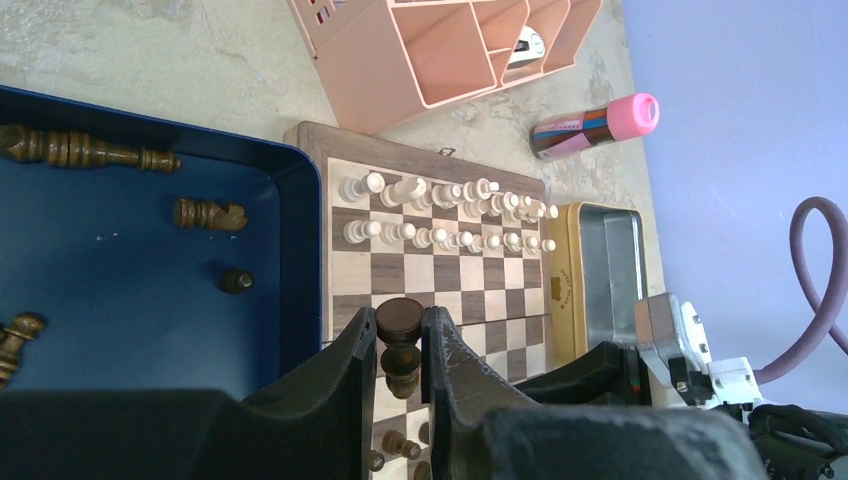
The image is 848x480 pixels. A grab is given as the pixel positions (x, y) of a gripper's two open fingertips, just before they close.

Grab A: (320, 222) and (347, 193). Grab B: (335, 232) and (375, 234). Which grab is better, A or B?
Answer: B

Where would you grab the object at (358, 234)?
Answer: [[345, 247], [363, 213]]

